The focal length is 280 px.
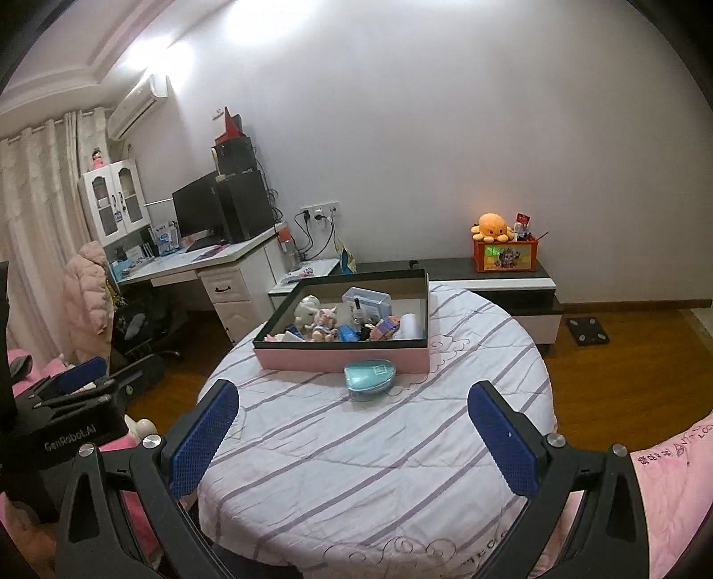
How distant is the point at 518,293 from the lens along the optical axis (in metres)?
1.103

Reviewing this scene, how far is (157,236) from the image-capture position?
2.000 meters

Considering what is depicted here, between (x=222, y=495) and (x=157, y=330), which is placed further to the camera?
(x=157, y=330)

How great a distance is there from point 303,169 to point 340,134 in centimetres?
30.2

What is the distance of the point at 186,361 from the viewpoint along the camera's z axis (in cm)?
180.9

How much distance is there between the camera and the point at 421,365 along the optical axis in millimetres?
374

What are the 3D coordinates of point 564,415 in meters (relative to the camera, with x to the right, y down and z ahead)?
(0.922, 0.478, 0.852)

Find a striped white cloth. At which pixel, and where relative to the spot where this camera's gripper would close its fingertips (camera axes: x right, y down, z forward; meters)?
[357,454], offset (0.006, 0.136, 0.155)

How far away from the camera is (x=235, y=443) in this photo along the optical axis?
1.047 ft

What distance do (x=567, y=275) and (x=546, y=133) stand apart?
844mm

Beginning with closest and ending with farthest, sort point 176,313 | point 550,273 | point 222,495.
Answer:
point 222,495, point 550,273, point 176,313

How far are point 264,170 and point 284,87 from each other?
55.2 centimetres

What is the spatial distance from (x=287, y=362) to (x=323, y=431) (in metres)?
0.147

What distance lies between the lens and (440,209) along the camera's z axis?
1.365 metres

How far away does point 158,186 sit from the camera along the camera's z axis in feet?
5.814

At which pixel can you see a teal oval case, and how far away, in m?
(370,377), 0.360 m

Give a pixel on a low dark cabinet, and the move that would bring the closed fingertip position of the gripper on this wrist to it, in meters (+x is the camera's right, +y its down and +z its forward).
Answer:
(504, 279), offset (0.725, -0.162, 1.031)

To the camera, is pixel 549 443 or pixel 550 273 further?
pixel 550 273

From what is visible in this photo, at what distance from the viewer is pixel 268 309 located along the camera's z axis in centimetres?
148.3

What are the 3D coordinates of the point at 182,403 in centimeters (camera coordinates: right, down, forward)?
(-106.5, 61.7, 141.6)
